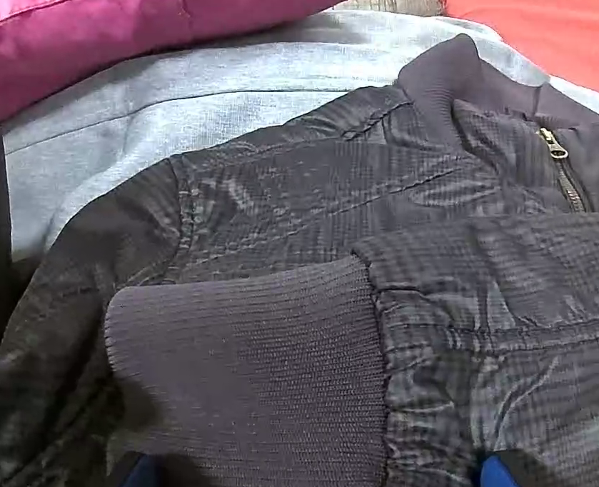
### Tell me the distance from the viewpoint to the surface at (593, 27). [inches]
16.3 inches

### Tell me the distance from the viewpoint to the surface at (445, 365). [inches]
4.4 inches

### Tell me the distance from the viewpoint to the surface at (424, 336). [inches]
4.6 inches

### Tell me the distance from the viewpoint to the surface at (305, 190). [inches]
7.7 inches

